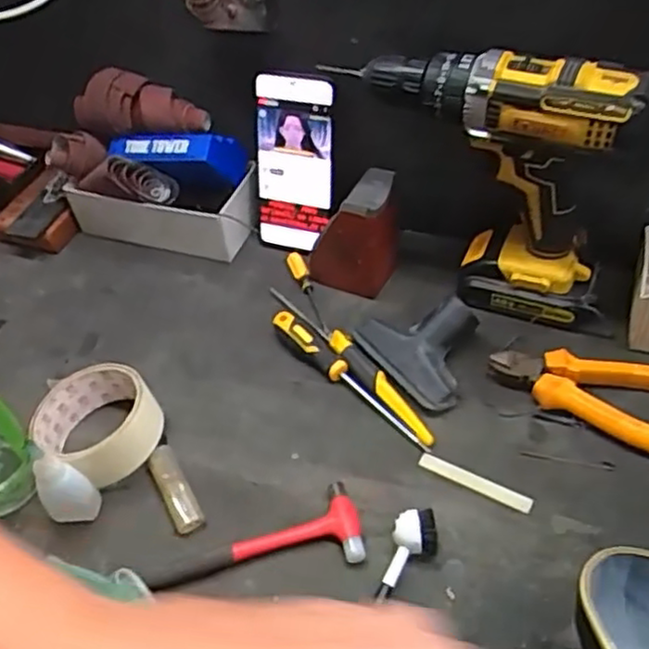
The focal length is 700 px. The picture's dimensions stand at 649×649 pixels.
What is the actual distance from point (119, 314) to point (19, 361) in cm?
9.2

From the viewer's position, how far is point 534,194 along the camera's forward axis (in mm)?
505

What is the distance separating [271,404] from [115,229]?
27.1cm

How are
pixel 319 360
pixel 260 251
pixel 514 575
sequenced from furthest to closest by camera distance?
1. pixel 260 251
2. pixel 319 360
3. pixel 514 575

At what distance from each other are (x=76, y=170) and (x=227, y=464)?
1.140 ft

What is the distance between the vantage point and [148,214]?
2.155ft

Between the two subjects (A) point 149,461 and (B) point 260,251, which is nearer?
(A) point 149,461

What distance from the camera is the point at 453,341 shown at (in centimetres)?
55.7

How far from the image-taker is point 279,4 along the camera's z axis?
1.744 feet

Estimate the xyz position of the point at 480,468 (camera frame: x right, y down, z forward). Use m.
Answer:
(0.109, 0.100, 0.485)

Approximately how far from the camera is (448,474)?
1.602ft

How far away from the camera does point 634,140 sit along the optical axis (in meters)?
0.447

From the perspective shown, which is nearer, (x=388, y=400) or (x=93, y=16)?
(x=388, y=400)

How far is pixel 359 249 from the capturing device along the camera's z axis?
57.2cm

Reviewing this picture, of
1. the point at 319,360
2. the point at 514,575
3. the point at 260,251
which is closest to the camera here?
the point at 514,575

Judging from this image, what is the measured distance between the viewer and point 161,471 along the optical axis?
20.01 inches

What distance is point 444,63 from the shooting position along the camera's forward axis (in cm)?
47.3

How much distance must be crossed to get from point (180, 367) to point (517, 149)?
320 millimetres

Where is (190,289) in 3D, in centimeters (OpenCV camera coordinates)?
(-12.2, -3.2, 63.9)

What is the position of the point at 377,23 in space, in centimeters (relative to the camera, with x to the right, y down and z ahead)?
(3.9, -21.9, 50.2)

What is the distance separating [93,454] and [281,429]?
0.442 ft

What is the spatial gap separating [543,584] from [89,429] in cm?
35.1

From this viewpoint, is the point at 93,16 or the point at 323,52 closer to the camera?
the point at 323,52
